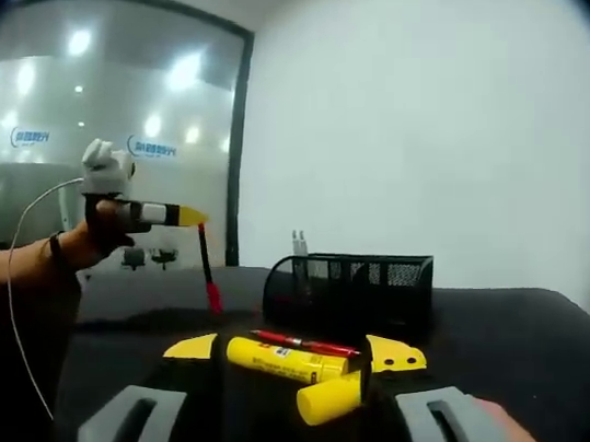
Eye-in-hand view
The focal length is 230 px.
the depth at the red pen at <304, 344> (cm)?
Approximately 23.1cm
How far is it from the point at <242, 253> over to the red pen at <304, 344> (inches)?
Approximately 34.7in
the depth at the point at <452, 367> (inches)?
Approximately 5.8in
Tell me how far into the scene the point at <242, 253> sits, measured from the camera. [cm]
Approximately 107.4cm
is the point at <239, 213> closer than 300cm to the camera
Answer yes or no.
Yes
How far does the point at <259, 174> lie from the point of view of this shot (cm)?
Approximately 101.5cm
